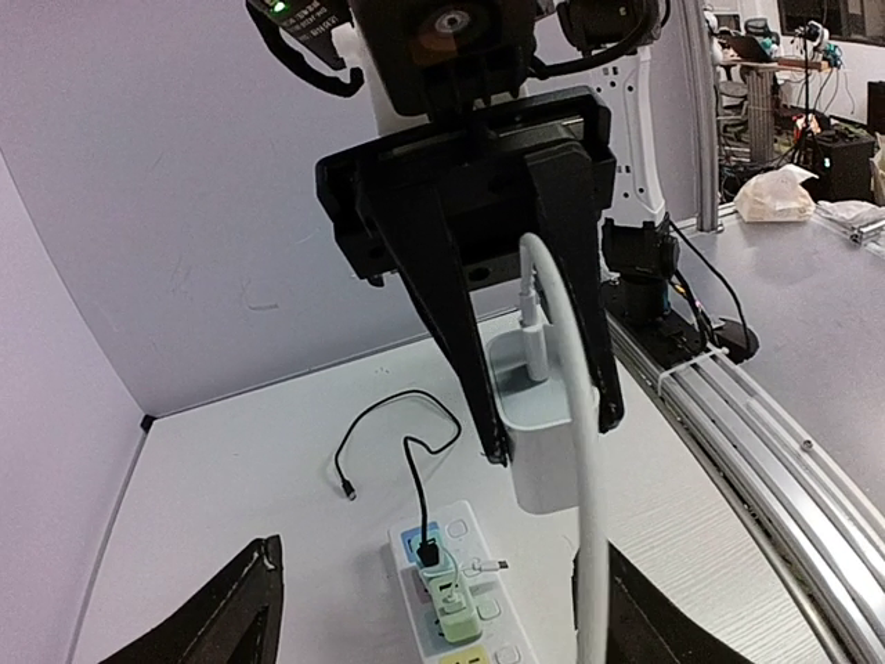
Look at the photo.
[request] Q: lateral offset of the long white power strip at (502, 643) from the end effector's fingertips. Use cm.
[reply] right by 5.3
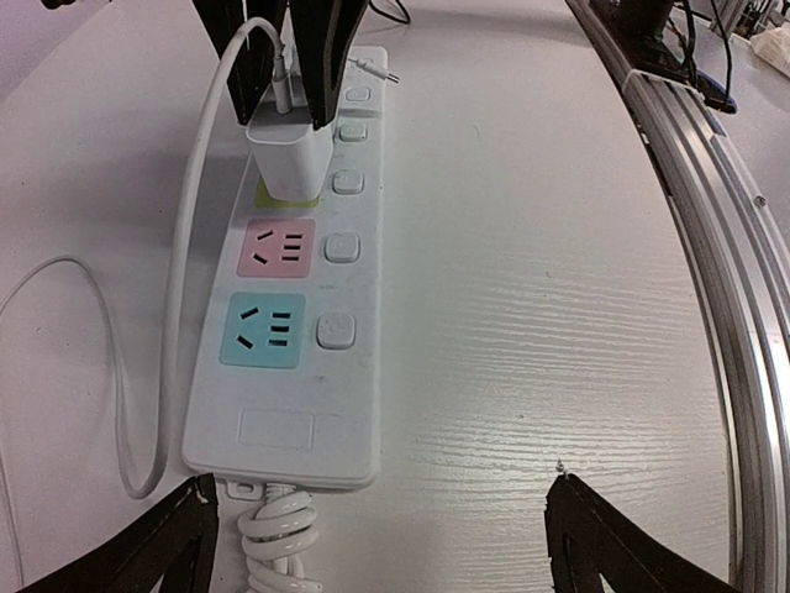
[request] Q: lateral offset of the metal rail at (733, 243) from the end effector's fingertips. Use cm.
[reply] right by 25.0
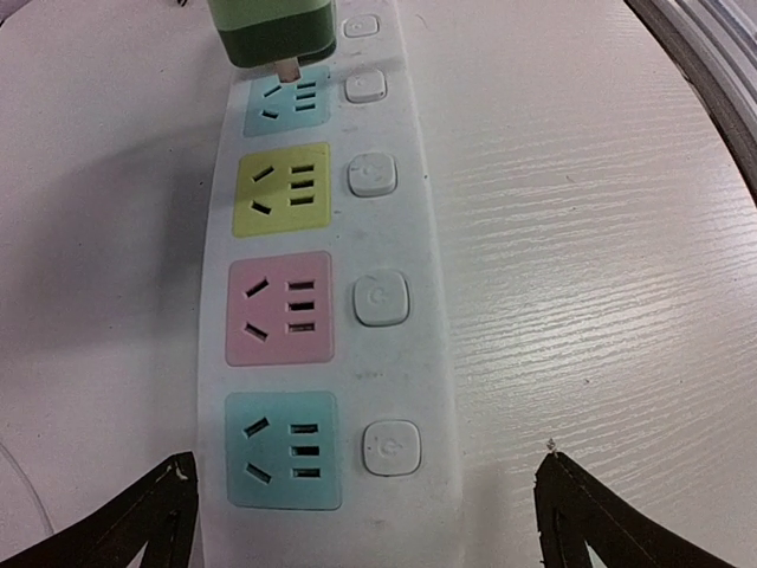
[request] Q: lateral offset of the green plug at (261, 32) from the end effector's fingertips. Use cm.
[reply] left by 2.3
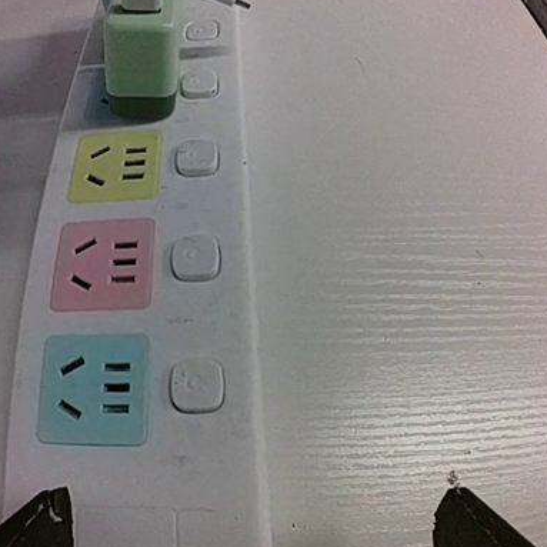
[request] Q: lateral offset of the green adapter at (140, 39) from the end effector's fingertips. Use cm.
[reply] left by 3.8
